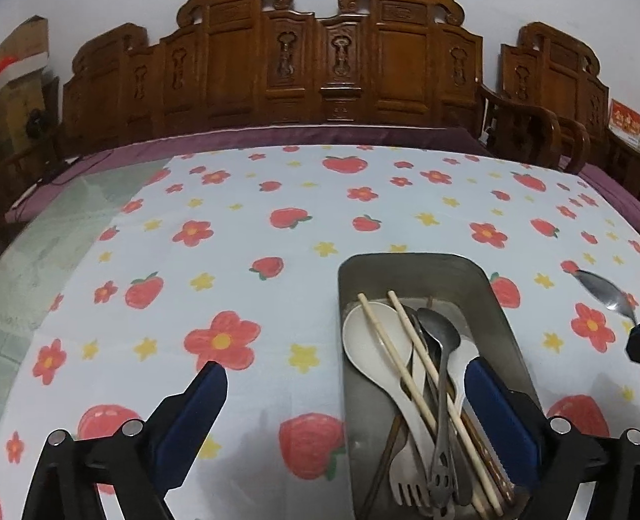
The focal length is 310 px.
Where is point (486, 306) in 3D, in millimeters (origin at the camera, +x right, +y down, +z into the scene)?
(132, 36, 217)

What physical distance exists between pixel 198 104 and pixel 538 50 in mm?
1544

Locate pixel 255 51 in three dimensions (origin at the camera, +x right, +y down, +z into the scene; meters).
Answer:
(-0.280, -0.854, 1.030)

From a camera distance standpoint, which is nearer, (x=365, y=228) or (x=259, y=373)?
(x=259, y=373)

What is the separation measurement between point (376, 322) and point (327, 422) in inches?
3.18

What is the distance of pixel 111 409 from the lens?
190 millimetres

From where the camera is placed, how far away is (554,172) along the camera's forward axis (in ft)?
1.872

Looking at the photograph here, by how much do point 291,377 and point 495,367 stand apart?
158mm

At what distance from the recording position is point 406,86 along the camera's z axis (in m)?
1.061

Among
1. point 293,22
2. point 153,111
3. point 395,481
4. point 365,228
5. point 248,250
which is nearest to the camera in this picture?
point 395,481

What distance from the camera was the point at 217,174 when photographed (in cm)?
51.5

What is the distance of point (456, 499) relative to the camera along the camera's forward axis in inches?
5.15

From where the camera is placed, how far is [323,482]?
159 mm

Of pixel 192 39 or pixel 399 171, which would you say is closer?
pixel 399 171

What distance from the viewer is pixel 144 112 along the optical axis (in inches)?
44.87

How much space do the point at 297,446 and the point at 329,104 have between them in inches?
47.21

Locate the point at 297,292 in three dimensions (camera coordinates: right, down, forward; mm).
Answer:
(-21, 31, 289)

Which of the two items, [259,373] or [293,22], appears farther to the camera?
[293,22]

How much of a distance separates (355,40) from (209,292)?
117.3 cm

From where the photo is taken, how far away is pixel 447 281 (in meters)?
0.256

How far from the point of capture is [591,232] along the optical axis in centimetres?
37.5

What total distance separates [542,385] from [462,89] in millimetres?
1242

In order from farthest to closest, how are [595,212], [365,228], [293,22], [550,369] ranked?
1. [293,22]
2. [595,212]
3. [365,228]
4. [550,369]
